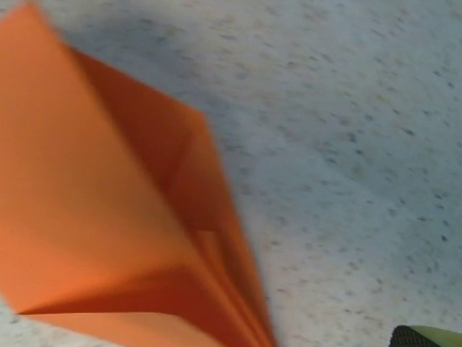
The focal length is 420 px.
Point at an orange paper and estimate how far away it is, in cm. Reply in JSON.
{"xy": [75, 183], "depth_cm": 14.9}
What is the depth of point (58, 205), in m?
0.155
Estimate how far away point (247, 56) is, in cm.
19.7
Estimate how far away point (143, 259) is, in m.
0.162
